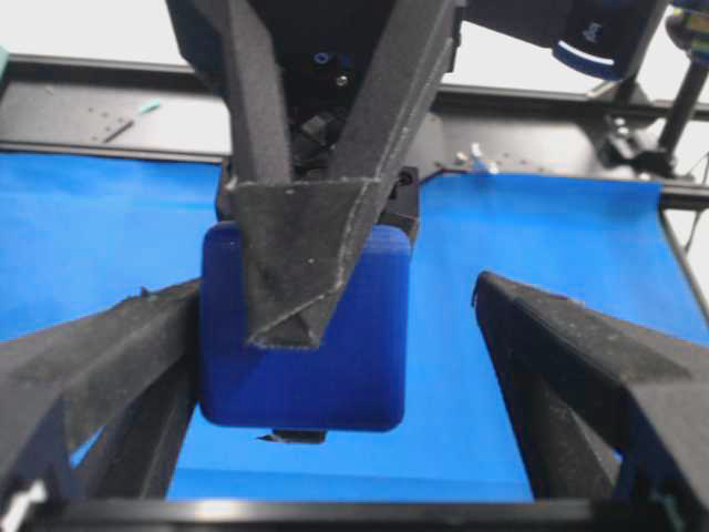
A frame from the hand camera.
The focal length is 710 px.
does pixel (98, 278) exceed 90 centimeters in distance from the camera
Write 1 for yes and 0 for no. 0
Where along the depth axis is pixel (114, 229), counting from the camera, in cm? The depth is 61.0 centimeters.
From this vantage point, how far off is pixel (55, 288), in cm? Roughly 55.7 centimeters from the viewpoint.
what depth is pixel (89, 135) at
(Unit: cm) Approximately 71.5 centimeters.
